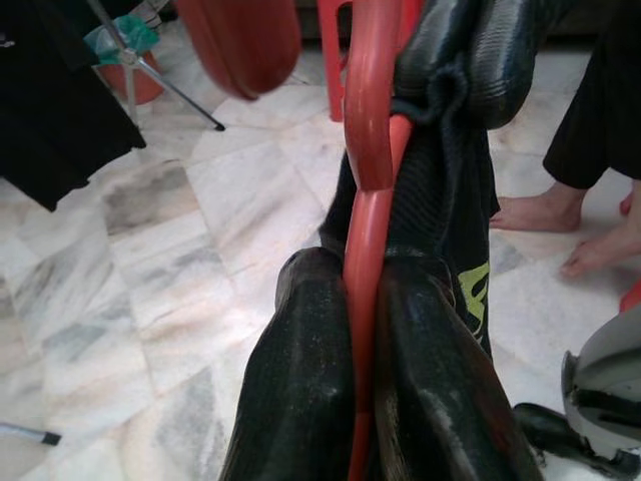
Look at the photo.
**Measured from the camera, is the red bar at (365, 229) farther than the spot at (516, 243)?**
no

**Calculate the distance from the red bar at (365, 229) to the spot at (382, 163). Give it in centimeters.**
1.2 cm

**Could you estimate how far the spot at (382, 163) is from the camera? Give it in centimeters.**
7.2 cm

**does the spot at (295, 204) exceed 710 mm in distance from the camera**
yes

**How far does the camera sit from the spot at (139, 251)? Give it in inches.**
47.1 in

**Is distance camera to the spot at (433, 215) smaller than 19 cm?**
yes

